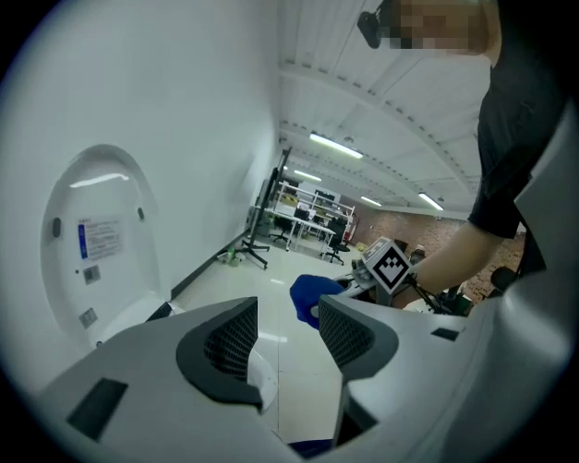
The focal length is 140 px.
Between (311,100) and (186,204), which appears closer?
(186,204)

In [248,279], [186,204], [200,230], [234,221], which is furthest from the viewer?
[234,221]

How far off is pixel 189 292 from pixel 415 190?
6109 millimetres

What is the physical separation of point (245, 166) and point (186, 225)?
123.6 cm

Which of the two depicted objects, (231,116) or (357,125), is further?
(357,125)

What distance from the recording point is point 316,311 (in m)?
0.23

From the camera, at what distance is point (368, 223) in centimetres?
567.4

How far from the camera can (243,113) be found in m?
1.10

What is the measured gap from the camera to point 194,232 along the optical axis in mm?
1086

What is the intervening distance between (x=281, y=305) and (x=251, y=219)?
2.38 m

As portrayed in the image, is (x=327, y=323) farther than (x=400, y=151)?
No

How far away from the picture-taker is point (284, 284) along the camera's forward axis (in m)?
1.88

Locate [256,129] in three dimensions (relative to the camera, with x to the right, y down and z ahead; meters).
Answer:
(-0.458, -1.403, 1.629)

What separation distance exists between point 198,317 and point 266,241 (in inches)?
137.19

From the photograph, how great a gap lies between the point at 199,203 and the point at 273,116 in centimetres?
226.3

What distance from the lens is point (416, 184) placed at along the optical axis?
3.44 m

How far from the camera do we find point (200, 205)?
105.9 cm

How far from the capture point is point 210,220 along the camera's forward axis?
4.350ft

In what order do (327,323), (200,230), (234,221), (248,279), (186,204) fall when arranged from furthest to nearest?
(234,221) > (248,279) > (200,230) > (186,204) > (327,323)

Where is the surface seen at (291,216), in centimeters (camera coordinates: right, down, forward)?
(4.4, -36.4, 329.5)

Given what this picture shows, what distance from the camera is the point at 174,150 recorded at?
1.808 ft

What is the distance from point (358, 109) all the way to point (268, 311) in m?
3.28

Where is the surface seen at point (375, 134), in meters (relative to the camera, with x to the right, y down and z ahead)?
(1.791, -2.023, 2.265)
